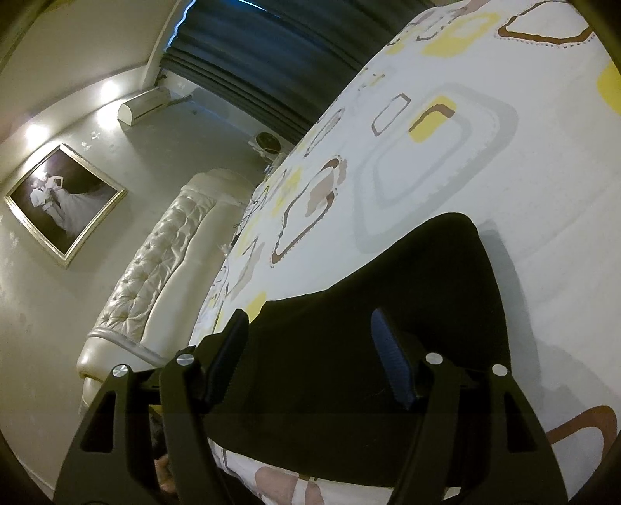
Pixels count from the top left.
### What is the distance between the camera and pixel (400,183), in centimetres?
Roughly 27.6cm.

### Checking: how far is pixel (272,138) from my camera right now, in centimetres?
Looks like 275.7cm.

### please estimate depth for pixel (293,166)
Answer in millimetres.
1147mm.

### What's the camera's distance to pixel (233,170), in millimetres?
It's roughly 2434mm from the lens.

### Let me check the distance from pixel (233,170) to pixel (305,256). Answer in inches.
About 93.2in apart.

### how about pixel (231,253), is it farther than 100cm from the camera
Yes

